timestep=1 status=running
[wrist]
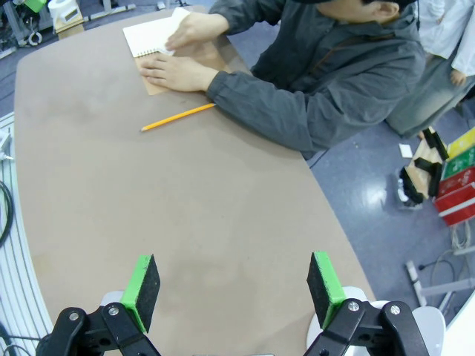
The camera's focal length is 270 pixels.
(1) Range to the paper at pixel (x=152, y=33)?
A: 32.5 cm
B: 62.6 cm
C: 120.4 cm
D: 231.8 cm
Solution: B
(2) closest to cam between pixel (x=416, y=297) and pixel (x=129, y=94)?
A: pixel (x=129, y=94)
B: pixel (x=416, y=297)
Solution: A
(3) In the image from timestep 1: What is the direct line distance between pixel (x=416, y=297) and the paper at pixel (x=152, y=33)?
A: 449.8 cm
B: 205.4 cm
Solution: B
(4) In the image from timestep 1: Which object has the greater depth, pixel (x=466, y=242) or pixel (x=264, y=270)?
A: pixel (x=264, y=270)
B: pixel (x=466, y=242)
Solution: B
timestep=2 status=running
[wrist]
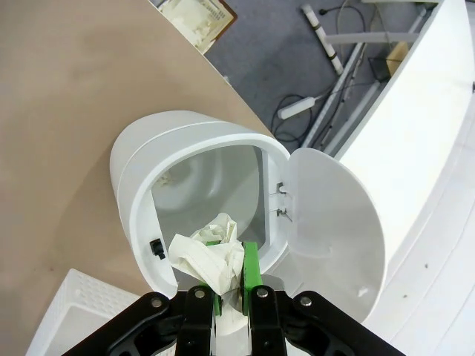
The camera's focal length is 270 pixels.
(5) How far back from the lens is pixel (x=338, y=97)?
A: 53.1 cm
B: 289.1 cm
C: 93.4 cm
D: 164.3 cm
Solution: D
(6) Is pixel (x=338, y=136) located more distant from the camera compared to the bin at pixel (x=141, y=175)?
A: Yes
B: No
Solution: A
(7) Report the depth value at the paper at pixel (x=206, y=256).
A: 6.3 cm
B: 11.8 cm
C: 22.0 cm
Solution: B
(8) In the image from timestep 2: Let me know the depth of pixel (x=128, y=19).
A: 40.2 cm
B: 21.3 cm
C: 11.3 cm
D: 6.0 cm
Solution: B
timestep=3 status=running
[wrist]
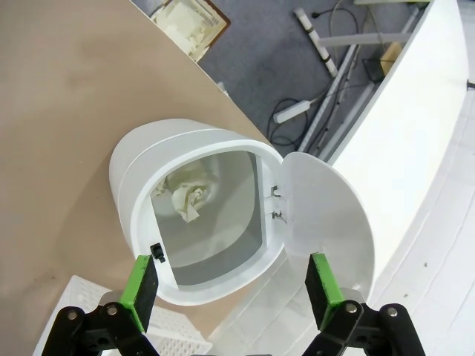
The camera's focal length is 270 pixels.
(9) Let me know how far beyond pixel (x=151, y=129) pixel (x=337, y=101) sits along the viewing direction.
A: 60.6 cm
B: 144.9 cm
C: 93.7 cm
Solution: B
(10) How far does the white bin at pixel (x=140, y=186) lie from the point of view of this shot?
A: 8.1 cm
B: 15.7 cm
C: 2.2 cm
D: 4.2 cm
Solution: B
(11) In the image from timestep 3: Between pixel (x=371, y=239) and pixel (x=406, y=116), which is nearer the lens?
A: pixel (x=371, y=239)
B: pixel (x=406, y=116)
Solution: A
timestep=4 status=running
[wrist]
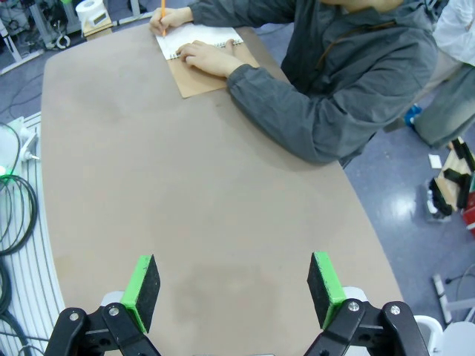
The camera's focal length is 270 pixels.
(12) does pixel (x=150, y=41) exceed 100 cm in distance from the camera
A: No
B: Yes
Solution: A
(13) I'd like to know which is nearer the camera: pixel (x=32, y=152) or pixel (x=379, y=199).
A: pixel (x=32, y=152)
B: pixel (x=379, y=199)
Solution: A
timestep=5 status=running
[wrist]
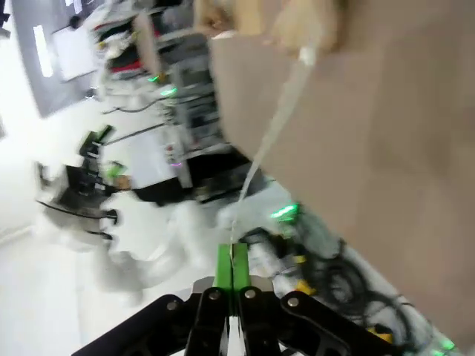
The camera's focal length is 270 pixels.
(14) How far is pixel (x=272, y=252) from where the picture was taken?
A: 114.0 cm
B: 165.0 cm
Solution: A
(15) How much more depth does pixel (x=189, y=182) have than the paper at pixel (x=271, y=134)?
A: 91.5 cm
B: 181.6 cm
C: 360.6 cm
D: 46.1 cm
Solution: B
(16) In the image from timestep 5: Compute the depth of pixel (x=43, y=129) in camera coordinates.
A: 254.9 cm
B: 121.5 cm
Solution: A
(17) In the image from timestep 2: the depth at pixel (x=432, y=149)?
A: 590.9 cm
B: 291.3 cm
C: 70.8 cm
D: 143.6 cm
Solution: C
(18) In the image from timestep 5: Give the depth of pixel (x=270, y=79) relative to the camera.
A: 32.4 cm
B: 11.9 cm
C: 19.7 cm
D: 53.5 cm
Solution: D
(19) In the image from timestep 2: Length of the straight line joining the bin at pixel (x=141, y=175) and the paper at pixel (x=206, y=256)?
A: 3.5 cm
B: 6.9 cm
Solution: B
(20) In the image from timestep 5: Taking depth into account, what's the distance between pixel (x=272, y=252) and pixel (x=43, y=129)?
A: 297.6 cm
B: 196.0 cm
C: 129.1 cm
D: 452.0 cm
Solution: A
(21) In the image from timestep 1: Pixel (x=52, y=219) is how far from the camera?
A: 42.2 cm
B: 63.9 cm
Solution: A
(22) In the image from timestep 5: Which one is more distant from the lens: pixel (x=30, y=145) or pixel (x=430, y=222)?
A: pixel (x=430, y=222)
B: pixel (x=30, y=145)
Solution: B
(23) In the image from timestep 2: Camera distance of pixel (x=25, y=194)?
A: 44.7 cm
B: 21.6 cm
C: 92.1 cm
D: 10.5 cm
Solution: B
